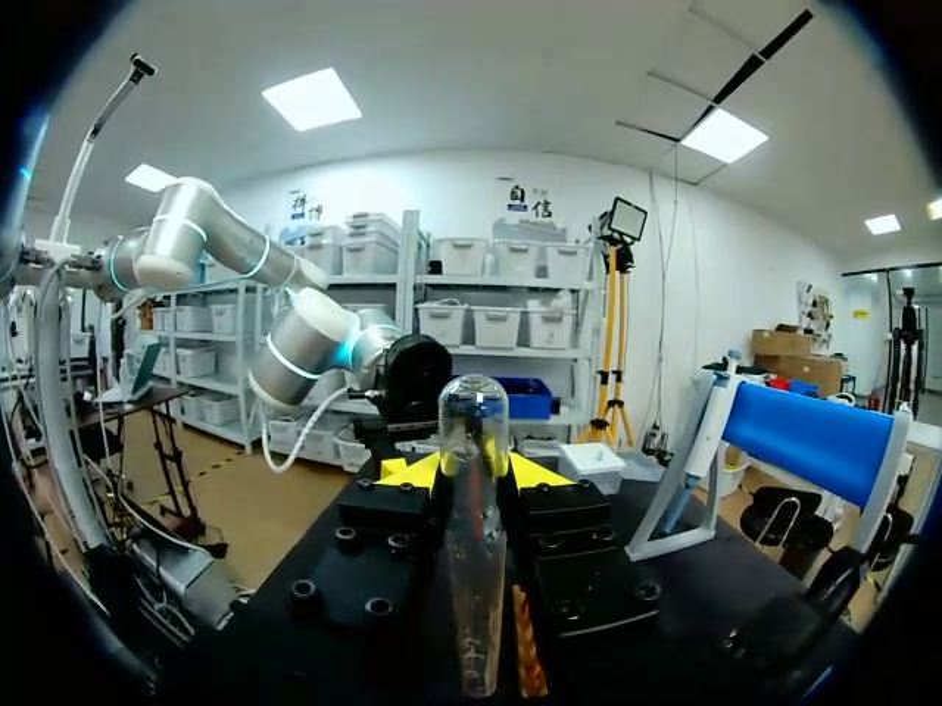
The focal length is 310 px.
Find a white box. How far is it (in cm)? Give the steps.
Pixel: (495, 322)
Endpoints: (476, 326), (519, 328)
Size in the image = sqrt((519 - 476)**2 + (328 - 326)**2) = 43 px
True size ~ 24.2 cm
Depth = focal length * true size / size in the image = 310 * 24.2 / 43 = 174.5 cm
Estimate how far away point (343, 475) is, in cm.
186.5
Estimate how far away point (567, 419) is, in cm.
183.2
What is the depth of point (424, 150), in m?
2.34
